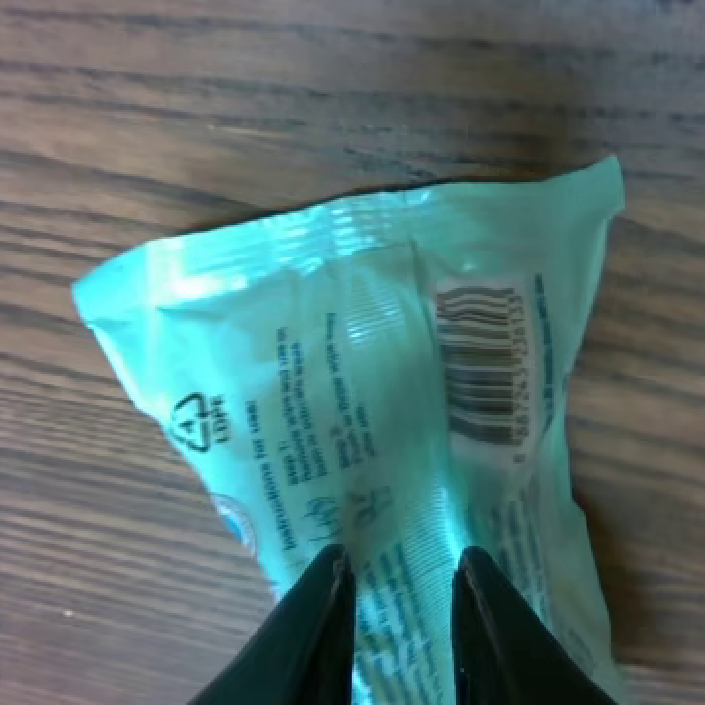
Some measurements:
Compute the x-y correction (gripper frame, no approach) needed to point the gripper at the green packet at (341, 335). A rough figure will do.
1 centimetre to the left, 3 centimetres up

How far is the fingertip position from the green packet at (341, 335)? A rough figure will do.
4 centimetres

